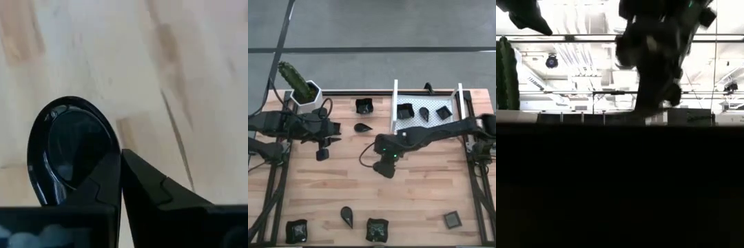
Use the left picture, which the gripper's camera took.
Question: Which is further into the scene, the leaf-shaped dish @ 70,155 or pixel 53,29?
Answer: pixel 53,29

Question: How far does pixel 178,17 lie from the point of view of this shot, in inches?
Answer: 7.4

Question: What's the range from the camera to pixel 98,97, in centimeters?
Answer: 19.6

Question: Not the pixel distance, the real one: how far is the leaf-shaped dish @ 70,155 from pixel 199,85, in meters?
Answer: 0.116

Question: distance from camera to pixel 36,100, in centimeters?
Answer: 20.4

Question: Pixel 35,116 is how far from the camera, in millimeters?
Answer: 204

